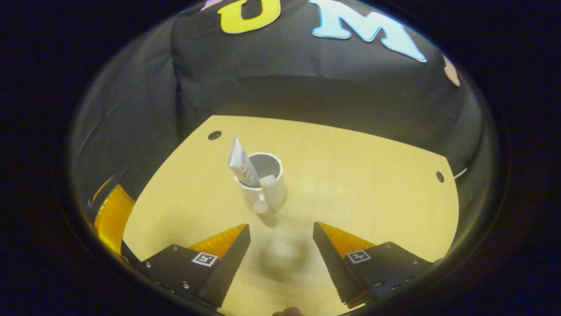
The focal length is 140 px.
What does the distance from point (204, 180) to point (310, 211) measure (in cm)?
29.2

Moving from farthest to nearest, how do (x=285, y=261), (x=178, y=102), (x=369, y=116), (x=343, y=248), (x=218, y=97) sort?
(x=178, y=102) → (x=218, y=97) → (x=369, y=116) → (x=285, y=261) → (x=343, y=248)

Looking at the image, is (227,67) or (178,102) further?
(178,102)

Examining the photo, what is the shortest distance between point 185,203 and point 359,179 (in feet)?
1.514

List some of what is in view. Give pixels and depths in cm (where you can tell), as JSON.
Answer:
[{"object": "toothpaste tube", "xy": [240, 161]}, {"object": "wooden desk", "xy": [359, 175], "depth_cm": 33.0}, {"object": "white cup", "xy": [270, 192], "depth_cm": 20.3}]

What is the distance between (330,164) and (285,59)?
0.403 metres

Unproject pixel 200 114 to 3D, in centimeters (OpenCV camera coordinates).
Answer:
(-46.2, -30.2, 66.4)

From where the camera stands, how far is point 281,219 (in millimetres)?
273

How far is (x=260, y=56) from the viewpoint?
355mm

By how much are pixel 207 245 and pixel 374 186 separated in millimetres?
370

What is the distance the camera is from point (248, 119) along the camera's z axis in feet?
1.832

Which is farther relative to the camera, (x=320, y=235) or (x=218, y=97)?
(x=218, y=97)

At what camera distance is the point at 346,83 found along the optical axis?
13.20 inches

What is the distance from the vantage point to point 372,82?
0.953 ft

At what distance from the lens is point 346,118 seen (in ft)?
1.417

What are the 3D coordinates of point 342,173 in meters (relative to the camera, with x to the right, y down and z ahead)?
(0.160, 0.034, 0.342)

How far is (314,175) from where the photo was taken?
0.344 m

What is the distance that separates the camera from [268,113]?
0.531 m
